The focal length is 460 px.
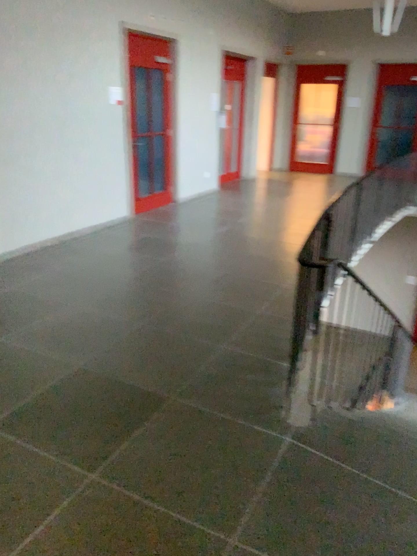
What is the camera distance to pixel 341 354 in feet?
10.1

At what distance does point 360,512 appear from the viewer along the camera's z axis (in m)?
1.94

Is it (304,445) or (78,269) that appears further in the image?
(78,269)

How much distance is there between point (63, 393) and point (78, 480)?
27.4 inches

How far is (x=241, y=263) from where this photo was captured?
4832 millimetres

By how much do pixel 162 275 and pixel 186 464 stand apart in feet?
8.06

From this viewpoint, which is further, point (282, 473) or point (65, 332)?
point (65, 332)

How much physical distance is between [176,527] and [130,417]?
0.74m

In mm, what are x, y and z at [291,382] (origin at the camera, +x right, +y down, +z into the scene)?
(494, 654, 2754)

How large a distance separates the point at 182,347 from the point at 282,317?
2.94 feet

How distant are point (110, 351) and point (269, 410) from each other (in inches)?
45.5

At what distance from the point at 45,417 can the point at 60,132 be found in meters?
3.45

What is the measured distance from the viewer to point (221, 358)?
3078mm

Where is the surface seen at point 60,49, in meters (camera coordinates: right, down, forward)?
(-1.50, -2.27, 4.75)

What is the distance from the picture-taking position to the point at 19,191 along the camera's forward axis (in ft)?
15.4

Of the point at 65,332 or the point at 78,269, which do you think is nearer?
the point at 65,332

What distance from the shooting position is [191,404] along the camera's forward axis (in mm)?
2611

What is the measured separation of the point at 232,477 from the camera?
2.09 metres

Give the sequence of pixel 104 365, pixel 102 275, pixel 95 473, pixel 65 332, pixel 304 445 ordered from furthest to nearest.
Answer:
pixel 102 275, pixel 65 332, pixel 104 365, pixel 304 445, pixel 95 473

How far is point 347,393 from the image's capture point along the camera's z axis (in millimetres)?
2846

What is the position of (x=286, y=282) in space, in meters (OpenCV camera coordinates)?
(0.74, 0.10, 4.37)

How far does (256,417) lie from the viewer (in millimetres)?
2510

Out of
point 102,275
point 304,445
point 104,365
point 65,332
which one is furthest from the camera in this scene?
point 102,275
